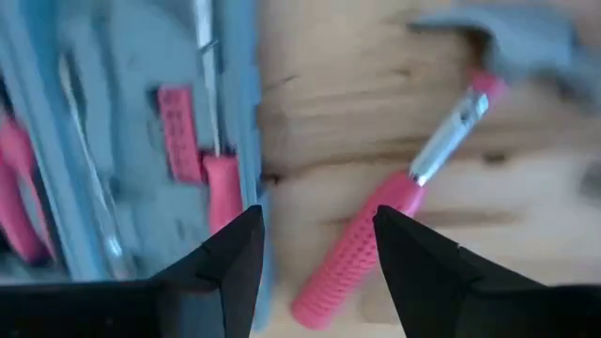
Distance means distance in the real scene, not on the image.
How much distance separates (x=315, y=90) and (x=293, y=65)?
0.016m

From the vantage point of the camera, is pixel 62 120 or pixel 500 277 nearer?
pixel 500 277

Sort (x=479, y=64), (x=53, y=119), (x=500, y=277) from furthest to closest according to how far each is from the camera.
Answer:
(x=53, y=119) > (x=479, y=64) > (x=500, y=277)

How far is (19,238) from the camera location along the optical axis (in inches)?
8.26

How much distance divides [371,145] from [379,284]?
8.3 centimetres

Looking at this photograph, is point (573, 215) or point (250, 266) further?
point (573, 215)

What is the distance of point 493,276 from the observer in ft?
0.200

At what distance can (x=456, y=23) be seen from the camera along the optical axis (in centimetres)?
12.5

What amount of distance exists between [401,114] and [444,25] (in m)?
0.040

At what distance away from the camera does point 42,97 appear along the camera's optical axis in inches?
6.60

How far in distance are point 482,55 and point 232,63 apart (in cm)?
10.8

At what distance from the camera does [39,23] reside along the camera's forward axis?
157 millimetres

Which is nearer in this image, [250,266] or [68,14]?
[250,266]

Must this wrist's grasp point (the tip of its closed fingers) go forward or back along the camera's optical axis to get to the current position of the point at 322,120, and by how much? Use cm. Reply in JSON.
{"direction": "forward", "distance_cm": 4.6}

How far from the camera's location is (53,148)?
0.582ft

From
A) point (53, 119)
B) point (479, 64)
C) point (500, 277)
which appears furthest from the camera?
point (53, 119)

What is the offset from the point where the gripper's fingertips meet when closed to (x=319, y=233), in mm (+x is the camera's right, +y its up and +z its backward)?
(1, -18, -68)

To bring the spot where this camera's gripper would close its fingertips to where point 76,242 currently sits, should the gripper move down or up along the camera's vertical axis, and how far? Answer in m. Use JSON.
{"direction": "down", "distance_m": 0.029}

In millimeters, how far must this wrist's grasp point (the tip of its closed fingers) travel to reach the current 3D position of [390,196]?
51

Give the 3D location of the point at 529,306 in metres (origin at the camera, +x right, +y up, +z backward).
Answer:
(0.036, -0.022, -0.048)

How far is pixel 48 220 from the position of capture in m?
0.197

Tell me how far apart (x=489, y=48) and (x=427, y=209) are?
0.254ft

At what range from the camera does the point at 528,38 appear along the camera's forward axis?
0.392 ft

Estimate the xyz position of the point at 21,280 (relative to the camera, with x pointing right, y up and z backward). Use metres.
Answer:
(-0.208, -0.082, -0.225)

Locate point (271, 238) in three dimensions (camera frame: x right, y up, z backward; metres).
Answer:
(-0.017, -0.042, -0.187)

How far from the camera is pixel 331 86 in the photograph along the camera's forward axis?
0.489 feet

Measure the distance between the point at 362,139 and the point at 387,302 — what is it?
99 millimetres
